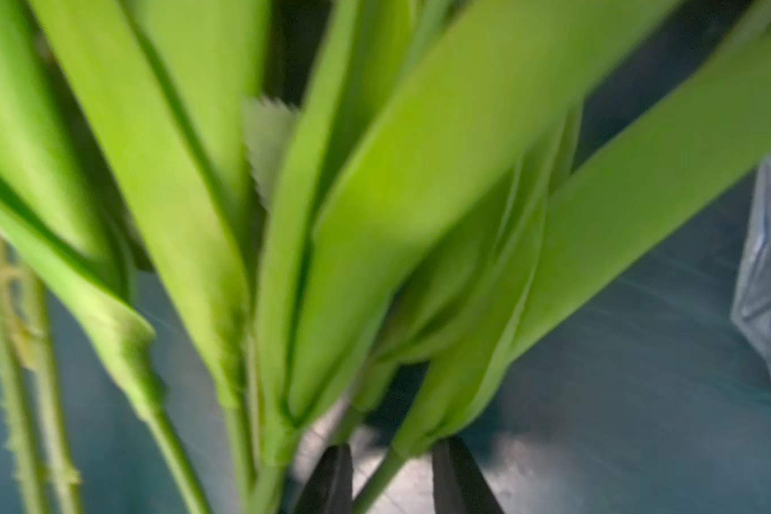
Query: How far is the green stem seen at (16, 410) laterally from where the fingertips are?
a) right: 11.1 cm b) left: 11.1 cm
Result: b
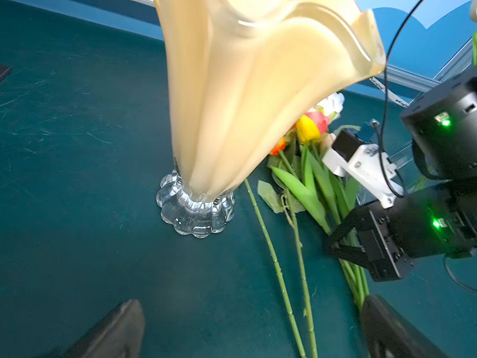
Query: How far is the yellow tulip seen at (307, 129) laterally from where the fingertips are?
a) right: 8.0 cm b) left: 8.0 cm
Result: a
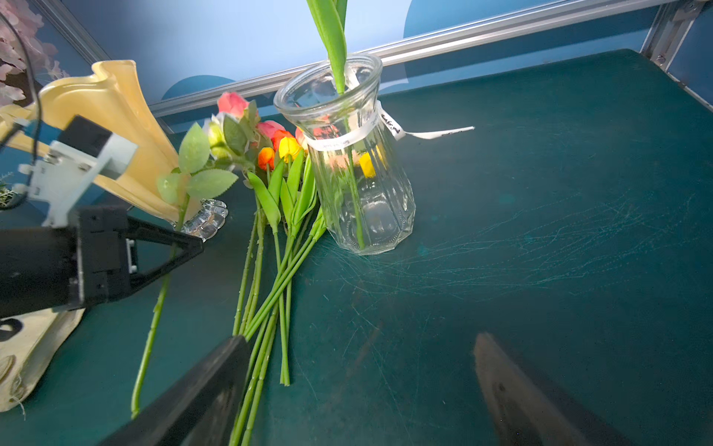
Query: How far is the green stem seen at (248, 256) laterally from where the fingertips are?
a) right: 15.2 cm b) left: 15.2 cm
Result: b
